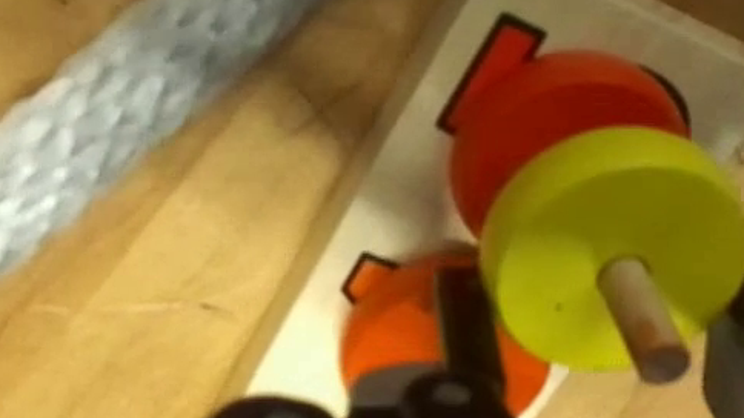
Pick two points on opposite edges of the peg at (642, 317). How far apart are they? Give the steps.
Actual size ~ 1.8 cm
Opposite edges: (616, 260), (673, 382)
Apparent size = sqrt((673 - 616)**2 + (382 - 260)**2) = 135 px
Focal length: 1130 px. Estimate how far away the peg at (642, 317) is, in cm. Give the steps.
Depth = focal length * actual size / apparent size = 1130 * 1.8 / 135 = 15.1 cm
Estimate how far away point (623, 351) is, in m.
0.159
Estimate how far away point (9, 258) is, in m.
0.182
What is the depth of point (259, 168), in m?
0.191
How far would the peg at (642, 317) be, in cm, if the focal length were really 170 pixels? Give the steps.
Depth = focal length * actual size / apparent size = 170 * 1.8 / 135 = 2.3 cm
